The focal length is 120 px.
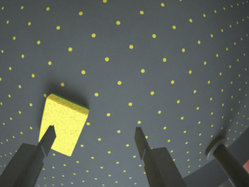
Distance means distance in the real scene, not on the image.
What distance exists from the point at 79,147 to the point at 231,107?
1.361 ft

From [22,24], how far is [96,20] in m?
0.138

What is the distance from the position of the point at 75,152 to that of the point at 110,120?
118 millimetres

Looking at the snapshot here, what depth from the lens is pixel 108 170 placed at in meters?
0.275

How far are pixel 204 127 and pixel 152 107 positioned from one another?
0.175m

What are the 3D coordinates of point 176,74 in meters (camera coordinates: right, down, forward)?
(0.094, -0.034, 0.211)

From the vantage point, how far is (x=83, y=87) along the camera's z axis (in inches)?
7.80

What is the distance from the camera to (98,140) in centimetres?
23.7

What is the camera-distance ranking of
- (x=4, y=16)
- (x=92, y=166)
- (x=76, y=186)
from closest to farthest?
(x=4, y=16) < (x=92, y=166) < (x=76, y=186)

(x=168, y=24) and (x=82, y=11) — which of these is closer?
(x=82, y=11)

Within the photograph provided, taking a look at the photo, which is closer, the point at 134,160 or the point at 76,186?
the point at 134,160

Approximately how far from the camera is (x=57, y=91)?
0.635 ft

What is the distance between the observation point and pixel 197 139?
0.280 metres

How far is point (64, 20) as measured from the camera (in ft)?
0.514

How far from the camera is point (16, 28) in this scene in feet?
0.466

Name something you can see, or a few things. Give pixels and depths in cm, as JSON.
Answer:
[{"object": "sponge", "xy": [63, 121], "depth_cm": 18.7}]

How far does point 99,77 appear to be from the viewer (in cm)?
19.6

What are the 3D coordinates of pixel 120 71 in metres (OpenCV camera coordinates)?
(-0.007, -0.036, 0.197)
